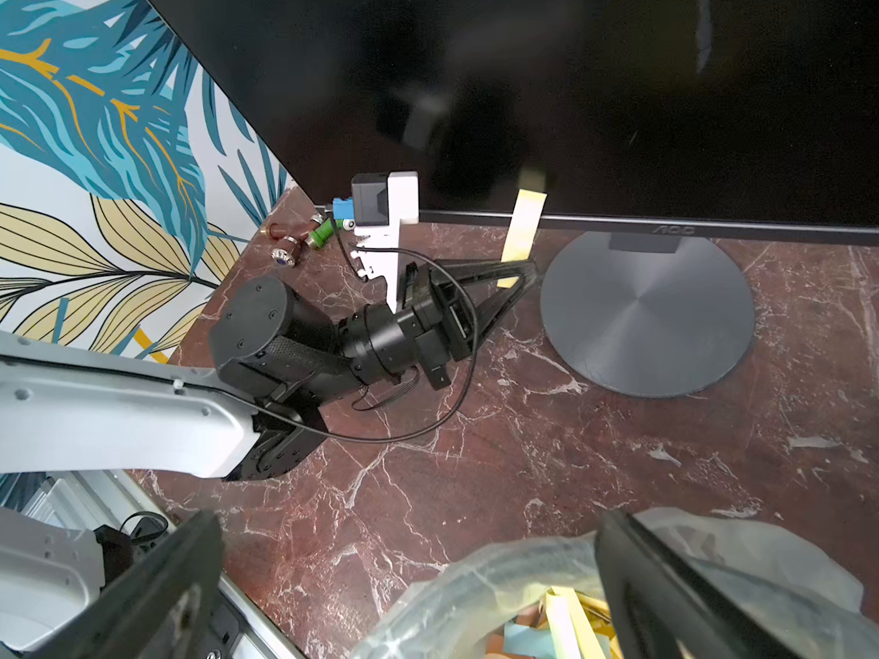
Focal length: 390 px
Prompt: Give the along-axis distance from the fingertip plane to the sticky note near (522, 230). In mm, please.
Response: 244 mm.

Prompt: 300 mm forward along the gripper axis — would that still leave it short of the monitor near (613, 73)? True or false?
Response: False.

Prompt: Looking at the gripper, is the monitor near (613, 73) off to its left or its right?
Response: Right.

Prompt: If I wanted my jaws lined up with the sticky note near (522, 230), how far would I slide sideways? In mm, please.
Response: Right: 89 mm.

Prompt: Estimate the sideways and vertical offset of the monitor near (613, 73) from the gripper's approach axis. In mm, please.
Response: Right: 99 mm, up: 98 mm.

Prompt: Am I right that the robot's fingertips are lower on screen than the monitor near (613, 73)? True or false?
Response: True.

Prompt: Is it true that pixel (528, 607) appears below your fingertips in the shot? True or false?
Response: True.

